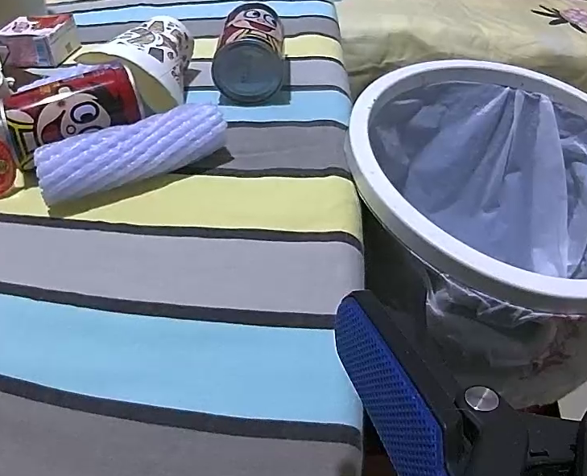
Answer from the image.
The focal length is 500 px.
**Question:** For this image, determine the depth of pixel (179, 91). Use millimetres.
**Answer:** Depth: 326 millimetres.

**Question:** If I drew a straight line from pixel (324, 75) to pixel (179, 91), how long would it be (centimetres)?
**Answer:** They're about 11.4 centimetres apart.

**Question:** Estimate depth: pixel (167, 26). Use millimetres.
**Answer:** Close to 337 millimetres.

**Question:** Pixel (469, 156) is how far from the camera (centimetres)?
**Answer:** It's roughly 39.5 centimetres from the lens.

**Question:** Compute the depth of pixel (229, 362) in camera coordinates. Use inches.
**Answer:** 7.7 inches or so.

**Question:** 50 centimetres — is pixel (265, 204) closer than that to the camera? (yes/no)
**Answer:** yes

